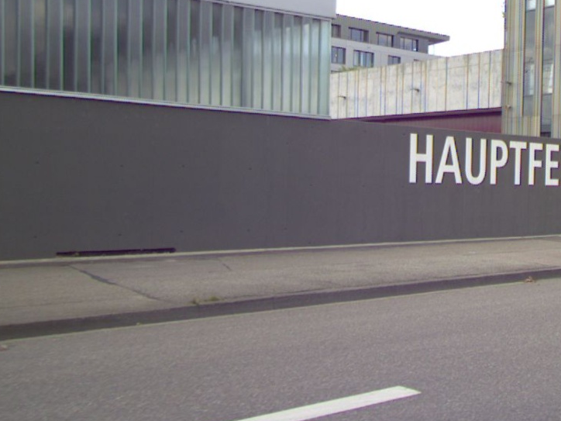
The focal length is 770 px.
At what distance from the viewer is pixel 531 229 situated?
18.5 m

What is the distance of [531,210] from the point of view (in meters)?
18.5

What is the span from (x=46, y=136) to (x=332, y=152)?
17.9ft

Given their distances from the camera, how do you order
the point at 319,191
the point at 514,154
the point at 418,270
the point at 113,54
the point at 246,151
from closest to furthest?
the point at 418,270, the point at 113,54, the point at 246,151, the point at 319,191, the point at 514,154

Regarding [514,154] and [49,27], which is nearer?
[49,27]

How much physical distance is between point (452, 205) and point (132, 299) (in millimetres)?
9653

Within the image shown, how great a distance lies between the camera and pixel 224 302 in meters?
9.01

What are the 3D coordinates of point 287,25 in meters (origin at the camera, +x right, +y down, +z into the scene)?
(0.14, -3.33, 14.33)

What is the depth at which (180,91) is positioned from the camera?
13.2m

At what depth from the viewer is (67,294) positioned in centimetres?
938

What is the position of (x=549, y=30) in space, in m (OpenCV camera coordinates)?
(15.01, -9.63, 41.35)

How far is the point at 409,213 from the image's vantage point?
16.2 m

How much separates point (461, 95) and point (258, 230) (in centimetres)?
3567

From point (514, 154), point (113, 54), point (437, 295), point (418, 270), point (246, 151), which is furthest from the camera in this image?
point (514, 154)

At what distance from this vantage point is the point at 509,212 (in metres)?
18.0

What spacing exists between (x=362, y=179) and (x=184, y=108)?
13.6 ft

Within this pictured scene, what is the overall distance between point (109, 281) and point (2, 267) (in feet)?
6.36

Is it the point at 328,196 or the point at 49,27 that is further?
the point at 328,196

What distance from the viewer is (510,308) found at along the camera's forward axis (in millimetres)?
9210

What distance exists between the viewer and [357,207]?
15.4 meters

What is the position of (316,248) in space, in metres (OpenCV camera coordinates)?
(0.69, 0.68, 14.48)

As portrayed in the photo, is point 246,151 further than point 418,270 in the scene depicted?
Yes

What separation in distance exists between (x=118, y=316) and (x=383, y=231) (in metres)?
8.47
